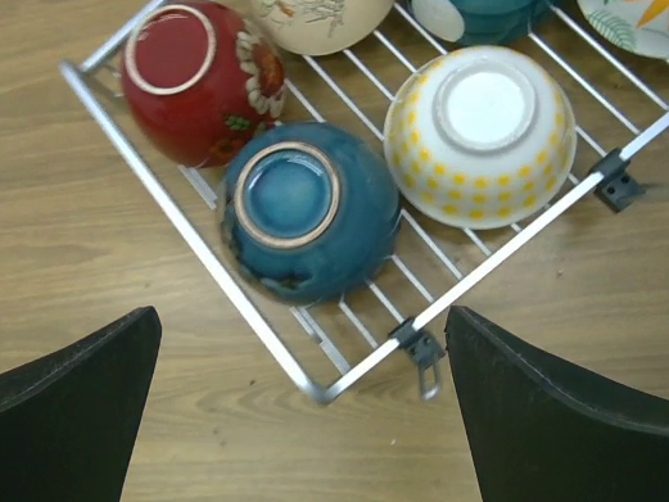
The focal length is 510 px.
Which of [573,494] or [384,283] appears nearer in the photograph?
[573,494]

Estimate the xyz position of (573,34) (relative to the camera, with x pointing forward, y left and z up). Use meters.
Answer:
(0.376, -0.177, 0.161)

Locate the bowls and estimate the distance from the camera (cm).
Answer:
[480,135], 28.3 cm

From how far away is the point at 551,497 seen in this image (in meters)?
0.081

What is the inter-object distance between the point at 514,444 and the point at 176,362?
13.70 inches

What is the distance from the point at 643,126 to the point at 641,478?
0.371m

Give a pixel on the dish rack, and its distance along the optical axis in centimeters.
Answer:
(191, 231), 30.7 centimeters

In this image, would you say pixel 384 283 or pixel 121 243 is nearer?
pixel 384 283

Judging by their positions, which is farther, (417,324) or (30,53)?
(30,53)

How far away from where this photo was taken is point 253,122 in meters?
0.338

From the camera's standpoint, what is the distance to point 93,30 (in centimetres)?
45.2

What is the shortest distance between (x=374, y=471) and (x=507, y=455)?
290 millimetres

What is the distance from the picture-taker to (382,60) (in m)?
0.400

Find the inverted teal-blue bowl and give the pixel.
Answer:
[307,209]

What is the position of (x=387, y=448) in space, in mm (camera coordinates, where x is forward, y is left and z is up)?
(364, -38, -143)

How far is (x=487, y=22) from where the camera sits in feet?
1.029

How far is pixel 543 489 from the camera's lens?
0.084m

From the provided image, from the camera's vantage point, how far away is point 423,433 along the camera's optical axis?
36.1 centimetres

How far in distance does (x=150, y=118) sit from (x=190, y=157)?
0.037 meters

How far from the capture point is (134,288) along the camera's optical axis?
41.4 cm
